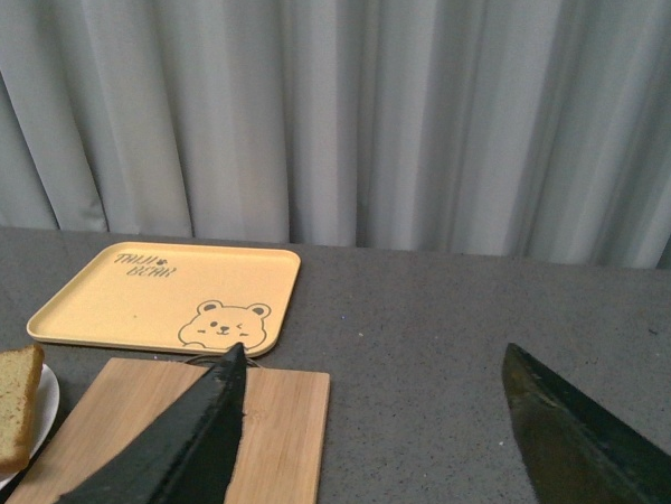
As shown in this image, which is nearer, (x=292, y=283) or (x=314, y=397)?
(x=314, y=397)

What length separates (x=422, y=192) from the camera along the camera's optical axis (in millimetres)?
675

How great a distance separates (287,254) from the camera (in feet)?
2.21

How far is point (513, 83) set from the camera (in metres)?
0.59

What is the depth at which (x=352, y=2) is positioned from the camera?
21.84 inches

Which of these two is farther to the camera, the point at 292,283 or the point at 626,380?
the point at 292,283

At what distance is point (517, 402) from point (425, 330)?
17.91 inches

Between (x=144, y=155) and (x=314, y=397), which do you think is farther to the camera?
(x=144, y=155)

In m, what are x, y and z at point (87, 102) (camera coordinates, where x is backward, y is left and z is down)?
(-0.642, 0.362, -0.219)

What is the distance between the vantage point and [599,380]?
47.1cm

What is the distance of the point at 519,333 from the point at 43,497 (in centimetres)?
49.9

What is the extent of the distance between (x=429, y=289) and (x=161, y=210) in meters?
0.43

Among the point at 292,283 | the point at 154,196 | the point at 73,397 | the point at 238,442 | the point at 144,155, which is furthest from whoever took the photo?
the point at 154,196

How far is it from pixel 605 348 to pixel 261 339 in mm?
399

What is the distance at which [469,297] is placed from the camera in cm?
60.0

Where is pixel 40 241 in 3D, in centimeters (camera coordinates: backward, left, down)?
(-71.9, 48.4, -1.8)

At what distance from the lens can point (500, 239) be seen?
2.289 feet

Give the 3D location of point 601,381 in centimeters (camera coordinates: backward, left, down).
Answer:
(-47.0, -28.1, 13.7)

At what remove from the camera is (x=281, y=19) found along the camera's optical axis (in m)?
0.58

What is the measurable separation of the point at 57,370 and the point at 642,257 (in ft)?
2.65

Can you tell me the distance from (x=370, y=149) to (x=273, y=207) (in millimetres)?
175

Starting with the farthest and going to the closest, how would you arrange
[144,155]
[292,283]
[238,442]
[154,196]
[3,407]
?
[154,196]
[144,155]
[292,283]
[3,407]
[238,442]

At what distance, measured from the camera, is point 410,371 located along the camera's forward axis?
1.573ft
